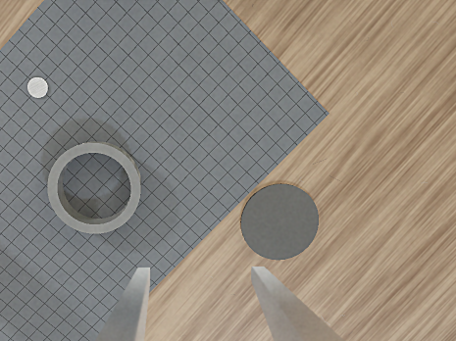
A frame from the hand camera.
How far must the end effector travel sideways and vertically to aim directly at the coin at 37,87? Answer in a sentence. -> Pointing the fingers straight at the coin at 37,87 calls for a shift of 15.1 cm left and 8.5 cm up.
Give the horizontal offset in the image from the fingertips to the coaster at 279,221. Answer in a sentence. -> Laterally, the coaster at 279,221 lies away from the gripper tips by 11.1 cm right.
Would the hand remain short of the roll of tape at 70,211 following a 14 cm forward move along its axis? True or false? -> True.
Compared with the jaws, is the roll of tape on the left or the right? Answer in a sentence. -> To reach the roll of tape, the hand has to go left.
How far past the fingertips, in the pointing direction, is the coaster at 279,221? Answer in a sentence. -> Along the tool axis, the coaster at 279,221 sits beyond the tool tip by 28.2 cm.
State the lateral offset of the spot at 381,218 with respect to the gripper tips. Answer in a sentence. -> To be in line with the spot at 381,218, the fingertips should slide 23.0 cm right.
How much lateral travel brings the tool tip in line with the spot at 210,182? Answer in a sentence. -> Measured left/right from the fingertips, the spot at 210,182 sits 3.1 cm right.
